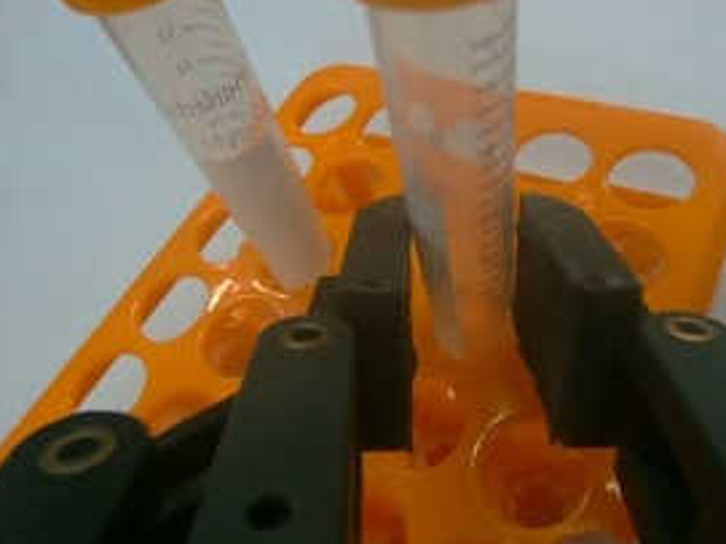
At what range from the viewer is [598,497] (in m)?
0.083

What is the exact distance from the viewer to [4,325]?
0.765 ft

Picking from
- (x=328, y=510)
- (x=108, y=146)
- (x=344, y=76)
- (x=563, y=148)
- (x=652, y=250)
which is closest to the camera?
(x=328, y=510)

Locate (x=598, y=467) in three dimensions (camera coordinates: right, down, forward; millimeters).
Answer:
(35, 29, 85)

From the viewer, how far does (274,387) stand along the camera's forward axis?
6.4 cm

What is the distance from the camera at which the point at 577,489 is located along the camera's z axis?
87mm

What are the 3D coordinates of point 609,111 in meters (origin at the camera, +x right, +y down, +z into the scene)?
(0.059, -0.039, 0.134)

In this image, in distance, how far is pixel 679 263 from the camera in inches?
4.25

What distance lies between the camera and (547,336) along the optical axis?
3.19 inches

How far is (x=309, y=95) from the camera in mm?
173

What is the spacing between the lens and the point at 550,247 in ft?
0.264

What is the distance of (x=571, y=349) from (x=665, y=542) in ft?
0.079

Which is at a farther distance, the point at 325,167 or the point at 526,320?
the point at 325,167

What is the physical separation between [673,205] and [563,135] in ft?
0.106

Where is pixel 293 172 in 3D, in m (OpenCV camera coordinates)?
(-0.013, -0.019, 0.112)

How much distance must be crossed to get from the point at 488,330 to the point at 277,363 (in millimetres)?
41

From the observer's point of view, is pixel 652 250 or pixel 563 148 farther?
pixel 563 148

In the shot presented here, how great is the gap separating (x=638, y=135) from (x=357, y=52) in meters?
0.164

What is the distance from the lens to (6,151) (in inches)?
11.95

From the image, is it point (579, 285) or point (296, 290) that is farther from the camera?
point (296, 290)

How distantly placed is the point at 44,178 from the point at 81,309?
0.297 ft

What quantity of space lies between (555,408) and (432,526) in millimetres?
33

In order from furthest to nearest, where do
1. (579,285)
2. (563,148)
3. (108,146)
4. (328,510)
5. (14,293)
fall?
1. (108,146)
2. (14,293)
3. (563,148)
4. (579,285)
5. (328,510)
